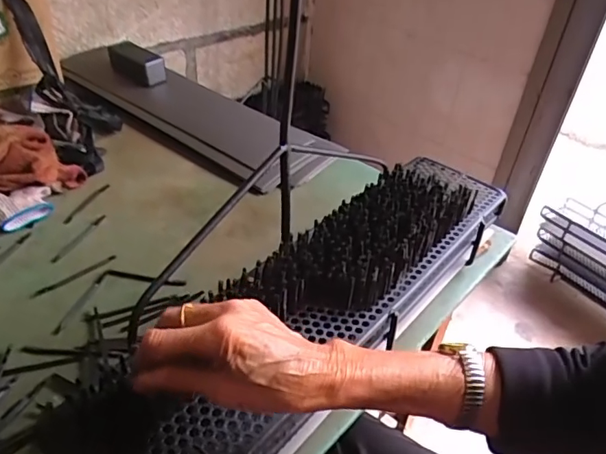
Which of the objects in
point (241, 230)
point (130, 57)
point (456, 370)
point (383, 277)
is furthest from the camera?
point (130, 57)

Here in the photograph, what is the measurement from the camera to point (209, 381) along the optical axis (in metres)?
0.338

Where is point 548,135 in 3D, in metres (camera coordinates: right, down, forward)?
(0.703, -0.263, 1.433)

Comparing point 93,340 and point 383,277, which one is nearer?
point 383,277

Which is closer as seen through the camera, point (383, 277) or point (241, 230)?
point (383, 277)

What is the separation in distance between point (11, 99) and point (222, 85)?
0.909m

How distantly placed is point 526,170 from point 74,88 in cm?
124.5

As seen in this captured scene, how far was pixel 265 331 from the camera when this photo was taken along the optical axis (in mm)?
347

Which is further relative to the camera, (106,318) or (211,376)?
(106,318)

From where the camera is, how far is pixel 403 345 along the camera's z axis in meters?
0.609

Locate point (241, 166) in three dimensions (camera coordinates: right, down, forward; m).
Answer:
(-0.105, -0.103, 0.868)

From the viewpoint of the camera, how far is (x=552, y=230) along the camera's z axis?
1507 millimetres

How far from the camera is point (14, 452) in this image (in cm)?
46.0

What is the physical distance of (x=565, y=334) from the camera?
56.10 inches

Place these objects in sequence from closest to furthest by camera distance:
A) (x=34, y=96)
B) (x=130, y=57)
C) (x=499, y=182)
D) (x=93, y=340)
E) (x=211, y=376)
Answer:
(x=211, y=376) < (x=93, y=340) < (x=34, y=96) < (x=130, y=57) < (x=499, y=182)

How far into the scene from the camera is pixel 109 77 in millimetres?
1098

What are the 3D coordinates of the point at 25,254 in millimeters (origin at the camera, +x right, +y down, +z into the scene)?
(-368, 36, 685)

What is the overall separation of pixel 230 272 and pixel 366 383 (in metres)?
0.399

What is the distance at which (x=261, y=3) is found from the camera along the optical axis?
1767mm

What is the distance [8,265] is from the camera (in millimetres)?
667

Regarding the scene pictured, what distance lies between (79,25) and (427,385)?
126.1cm

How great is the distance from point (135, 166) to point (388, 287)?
539mm

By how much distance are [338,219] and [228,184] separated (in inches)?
13.18
